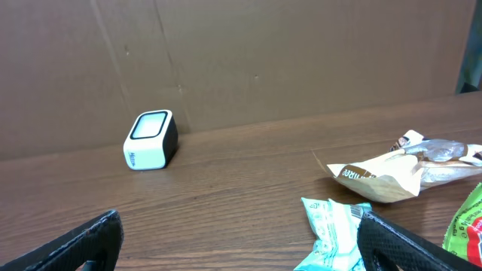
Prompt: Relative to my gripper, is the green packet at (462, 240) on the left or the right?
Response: right

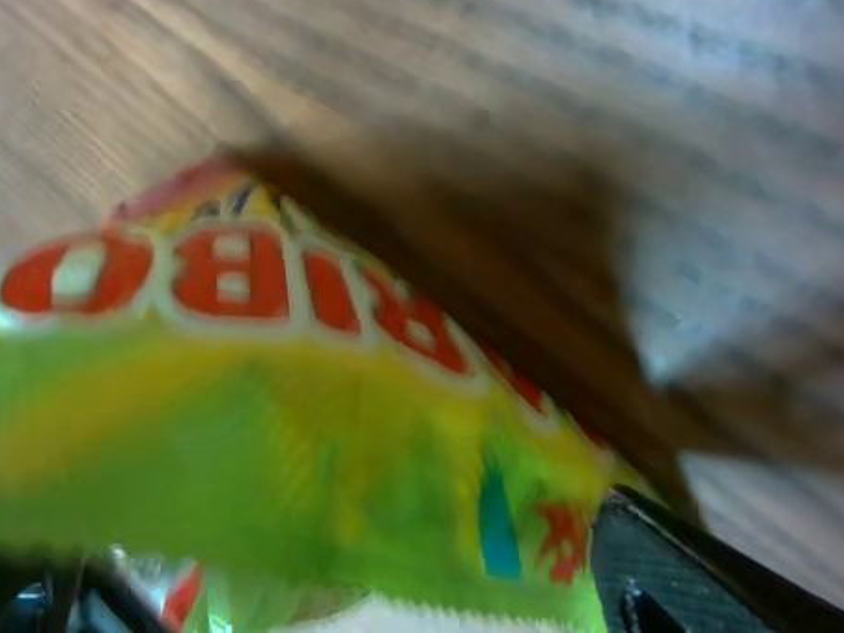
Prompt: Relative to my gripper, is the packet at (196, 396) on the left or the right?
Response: left

